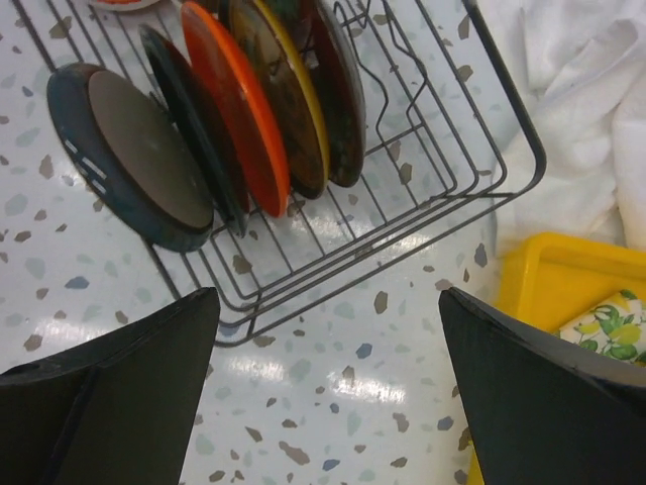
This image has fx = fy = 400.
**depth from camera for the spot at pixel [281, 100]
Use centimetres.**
23.7 centimetres

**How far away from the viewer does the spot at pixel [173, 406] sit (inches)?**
4.2 inches

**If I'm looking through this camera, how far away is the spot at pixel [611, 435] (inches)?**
2.3 inches

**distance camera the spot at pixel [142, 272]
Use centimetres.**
34.3 centimetres

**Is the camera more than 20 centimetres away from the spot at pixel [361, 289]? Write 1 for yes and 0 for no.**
1

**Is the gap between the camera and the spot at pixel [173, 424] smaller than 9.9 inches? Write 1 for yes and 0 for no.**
1

